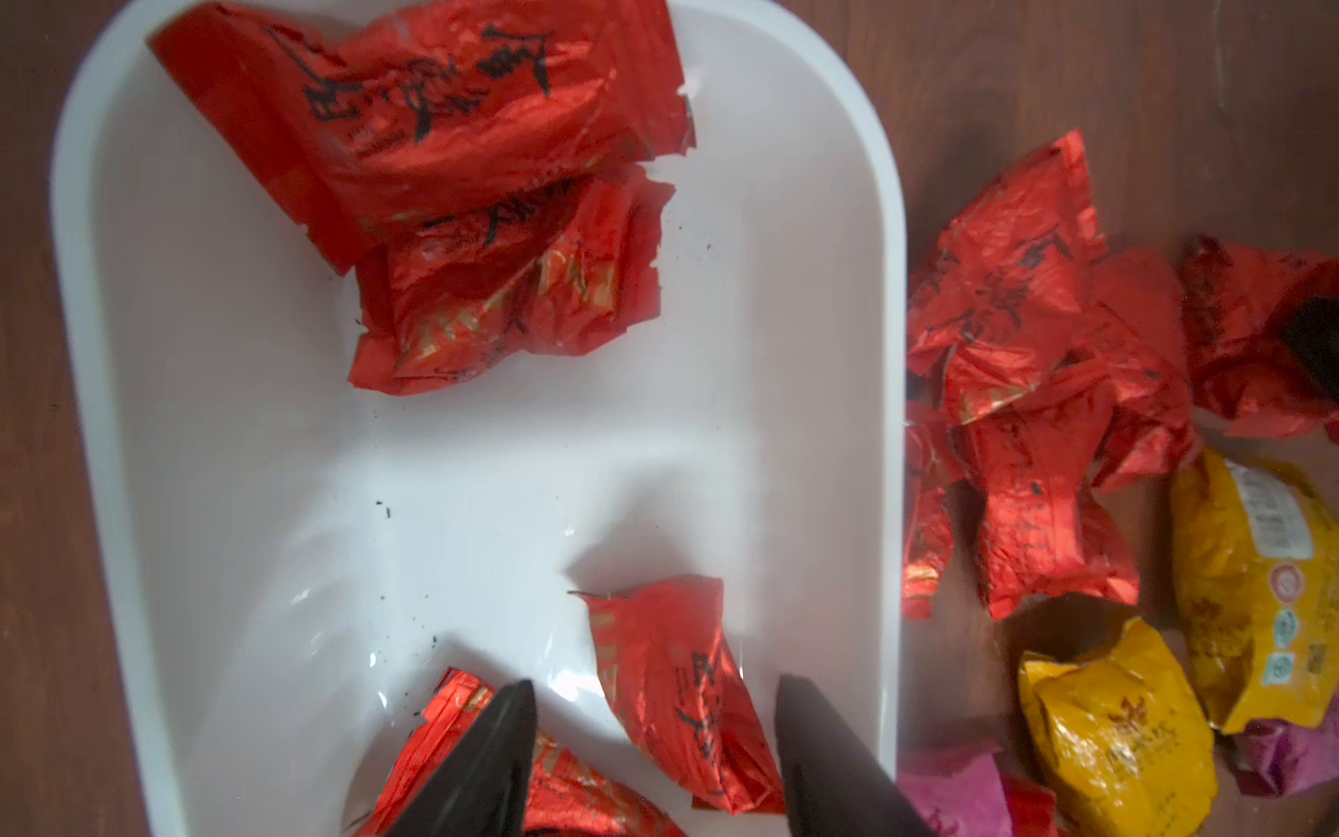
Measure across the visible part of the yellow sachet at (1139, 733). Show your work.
Physical size ≈ 6.5 cm
Endpoints: (1042, 766), (1202, 713)
Size in pixels = sqrt((1202 - 1042)^2 + (766 - 713)^2) = 169 px
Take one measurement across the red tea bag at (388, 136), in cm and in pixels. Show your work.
Physical size ≈ 10.6 cm
Endpoints: (225, 139), (692, 132)
Size in pixels = sqrt((692 - 225)^2 + (139 - 132)^2) = 467 px
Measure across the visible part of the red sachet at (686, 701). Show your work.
Physical size ≈ 4.4 cm
Endpoints: (620, 721), (744, 684)
Size in pixels = sqrt((744 - 620)^2 + (721 - 684)^2) = 129 px
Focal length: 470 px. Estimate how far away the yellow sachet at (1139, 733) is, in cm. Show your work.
Distance = focal length * physical size / size in pixels = 470 * 6.5 / 169 = 18.1 cm
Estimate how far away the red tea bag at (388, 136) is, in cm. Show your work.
Distance = focal length * physical size / size in pixels = 470 * 10.6 / 467 = 10.7 cm
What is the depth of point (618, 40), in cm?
9.9
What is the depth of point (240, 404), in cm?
11.1
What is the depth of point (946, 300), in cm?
15.2
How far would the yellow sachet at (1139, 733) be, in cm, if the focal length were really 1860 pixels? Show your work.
Distance = focal length * physical size / size in pixels = 1860 * 6.5 / 169 = 71.5 cm
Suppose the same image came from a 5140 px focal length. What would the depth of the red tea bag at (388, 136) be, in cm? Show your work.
Distance = focal length * physical size / size in pixels = 5140 * 10.6 / 467 = 116.7 cm
